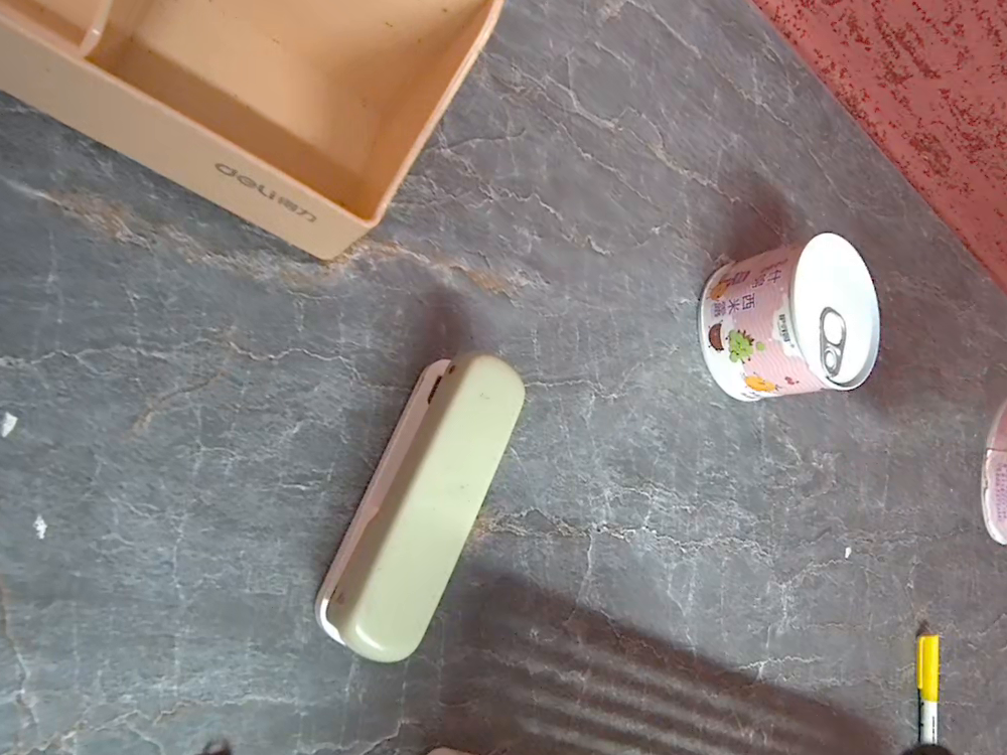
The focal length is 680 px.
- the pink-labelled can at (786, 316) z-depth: 328 millimeters
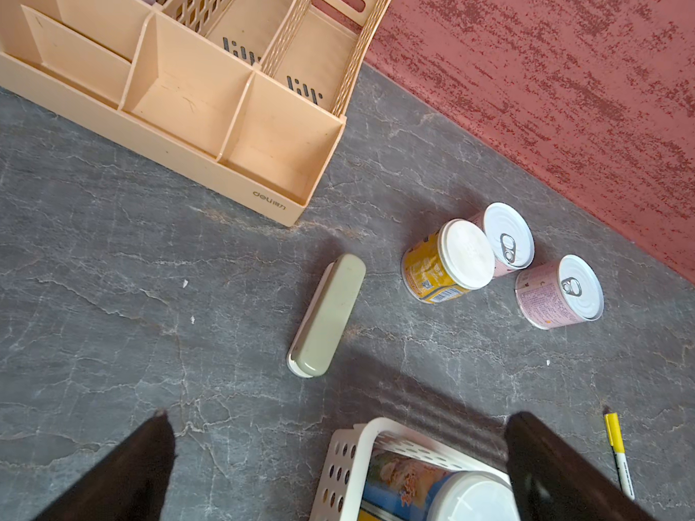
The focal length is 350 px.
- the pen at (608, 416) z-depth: 433 millimeters
